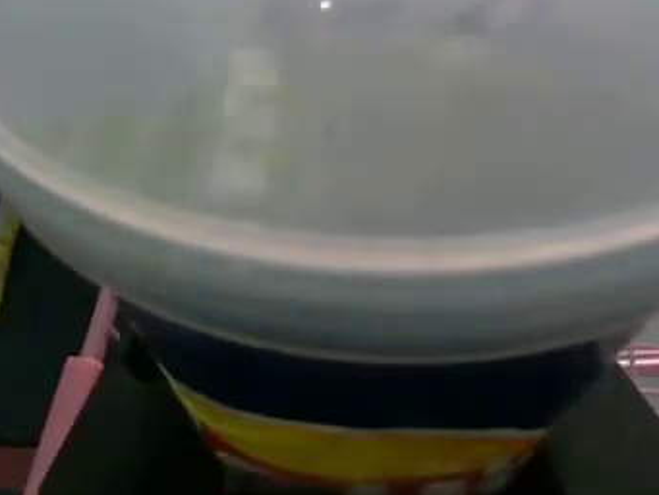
1. Quick sanity check: pixel x=14, y=459 more than 30 cm out from the camera? (yes/no)
yes
2. Quick one: depth of pixel x=29, y=393? Measure in centimetres. Round it. Number only.
46
3. Is pixel x=14, y=412 less than 80 cm out from the lens? (yes/no)
yes
4. Estimate the real-world distance between pixel x=14, y=459 and pixel x=29, y=393. Measure in centimetres. Round it. Number only.
5
5. Work out how far pixel x=16, y=434 is from the camera's viewpoint. Measure in centimetres. Round it. Number only.
45
6. Distance from pixel x=14, y=412 to pixel x=2, y=310? Measure in centimetres. Round it. Number only.
9
